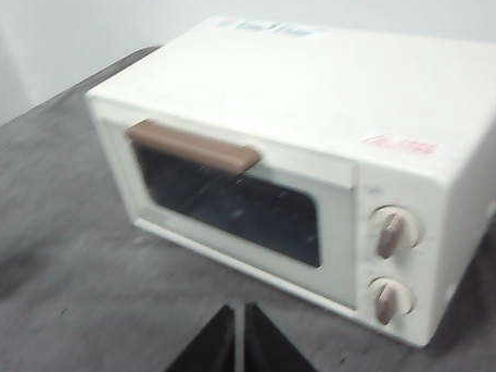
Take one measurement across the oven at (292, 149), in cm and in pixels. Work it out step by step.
Actual span ≈ 27.8 cm
Edge pixels: (239, 270), (345, 30)
Span in pixels = √((345 − 239)² + (270 − 30)²) = 262 px
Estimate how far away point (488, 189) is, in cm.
44.1
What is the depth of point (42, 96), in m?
1.659
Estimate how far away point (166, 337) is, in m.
0.499
